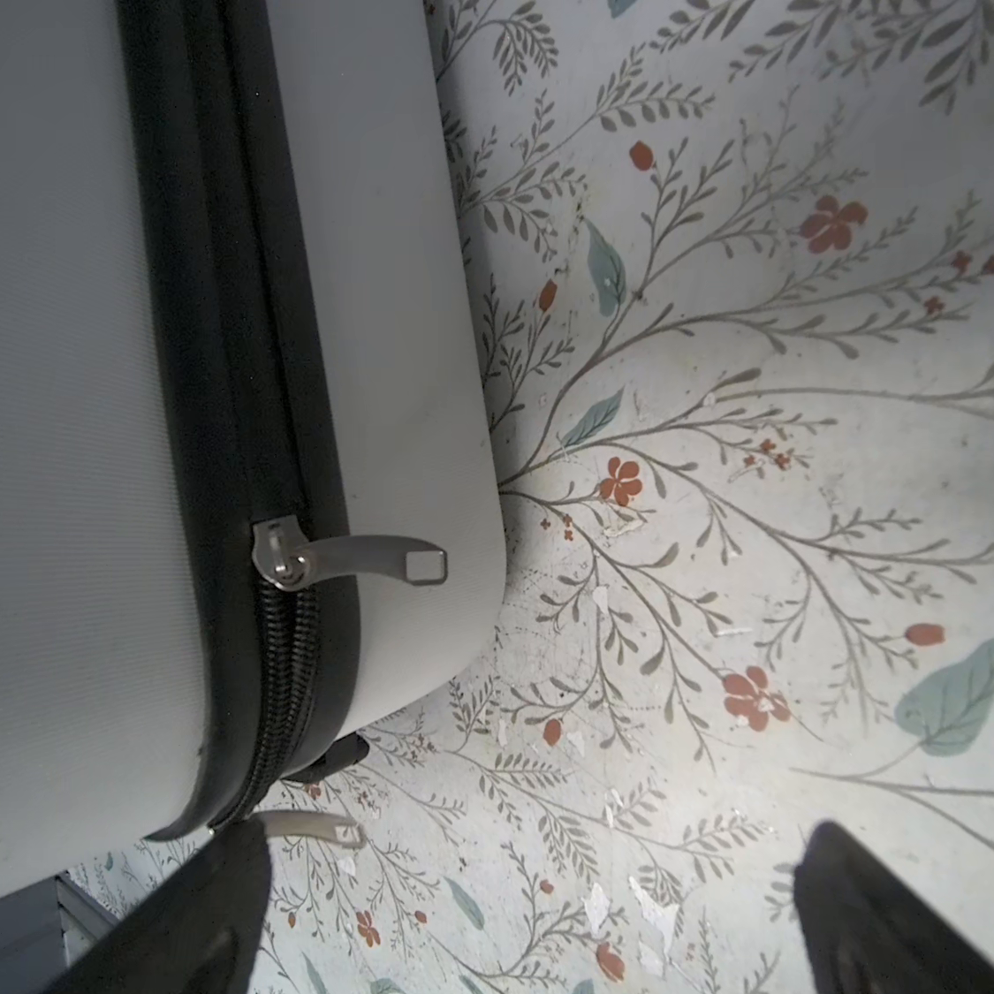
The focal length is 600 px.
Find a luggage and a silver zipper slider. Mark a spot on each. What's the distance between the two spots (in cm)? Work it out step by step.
Luggage: at (108, 510), depth ~ 11.2 cm
Silver zipper slider: at (296, 561), depth ~ 13.0 cm
Gap across the image ~ 3.0 cm
Depth gap = 13.0 - 11.2 = 1.8 cm
Straight-line distance = sqrt(gap across the image**2 + depth gap**2) = sqrt(3.0**2 + 1.8**2) = 3.5 cm
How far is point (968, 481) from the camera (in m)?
0.144
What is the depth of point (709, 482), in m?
0.183
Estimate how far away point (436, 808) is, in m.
0.270
